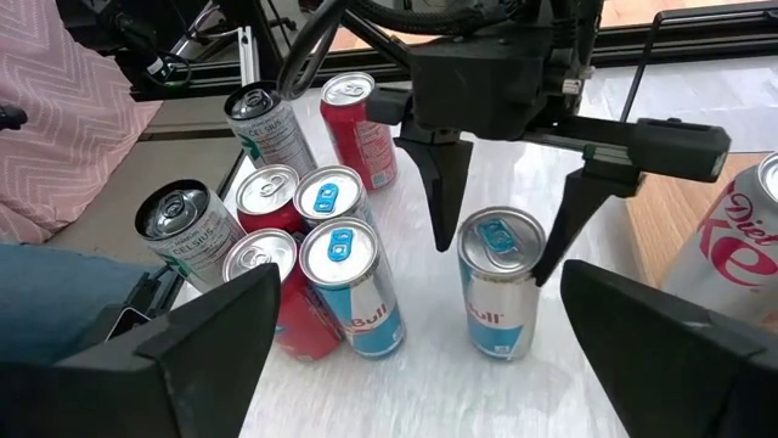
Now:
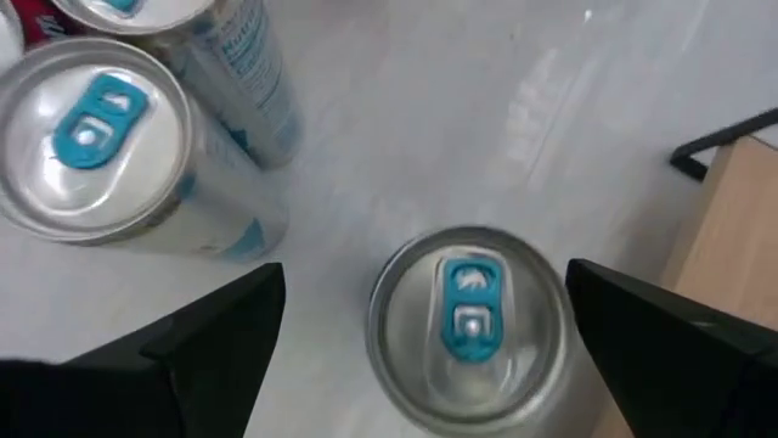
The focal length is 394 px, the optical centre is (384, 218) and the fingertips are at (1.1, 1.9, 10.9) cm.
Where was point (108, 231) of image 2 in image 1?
[346, 281]
